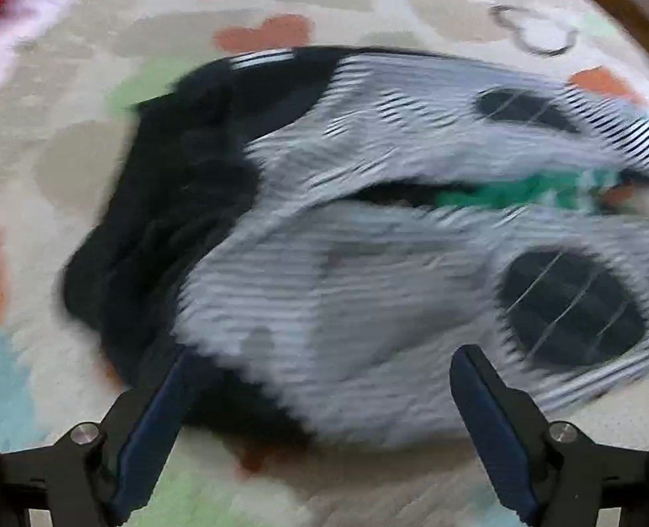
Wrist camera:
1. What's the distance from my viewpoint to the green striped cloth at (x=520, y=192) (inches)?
9.4
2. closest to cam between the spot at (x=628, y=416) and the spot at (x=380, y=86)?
spot at (x=628, y=416)
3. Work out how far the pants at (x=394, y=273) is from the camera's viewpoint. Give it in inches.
8.2
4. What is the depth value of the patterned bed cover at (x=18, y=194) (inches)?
9.0
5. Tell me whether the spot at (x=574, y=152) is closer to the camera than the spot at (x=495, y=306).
no
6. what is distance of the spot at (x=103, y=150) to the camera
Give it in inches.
9.9
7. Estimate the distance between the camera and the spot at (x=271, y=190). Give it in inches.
8.2
